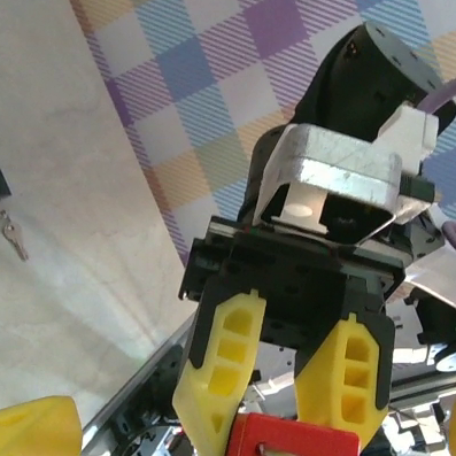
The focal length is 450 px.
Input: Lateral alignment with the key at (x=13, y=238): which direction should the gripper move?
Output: left
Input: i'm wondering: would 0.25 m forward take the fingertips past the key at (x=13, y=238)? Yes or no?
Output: No
